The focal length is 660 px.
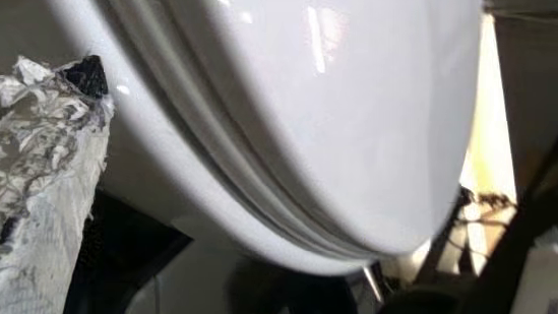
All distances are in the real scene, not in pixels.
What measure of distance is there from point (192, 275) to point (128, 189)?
0.239 m

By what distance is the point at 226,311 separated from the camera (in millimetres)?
540

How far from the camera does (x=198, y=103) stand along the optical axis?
21.8 cm

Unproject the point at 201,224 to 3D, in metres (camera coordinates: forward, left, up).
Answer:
(0.264, 0.030, -0.026)

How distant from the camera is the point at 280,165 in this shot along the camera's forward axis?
23.5 cm

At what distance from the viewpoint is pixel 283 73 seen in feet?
0.717

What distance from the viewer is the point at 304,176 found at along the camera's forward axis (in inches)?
9.43

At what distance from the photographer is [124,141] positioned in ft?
0.758

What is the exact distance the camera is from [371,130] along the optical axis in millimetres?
282

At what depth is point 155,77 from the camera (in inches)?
8.55

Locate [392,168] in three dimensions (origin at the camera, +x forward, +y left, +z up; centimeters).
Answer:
(30.3, -5.2, -0.5)

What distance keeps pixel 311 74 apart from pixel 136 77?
0.061 meters

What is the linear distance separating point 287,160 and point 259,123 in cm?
2.0

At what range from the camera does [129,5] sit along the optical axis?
197mm

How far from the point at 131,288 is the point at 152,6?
0.289m

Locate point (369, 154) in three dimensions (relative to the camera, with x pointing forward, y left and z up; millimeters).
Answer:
(281, -38, 1)
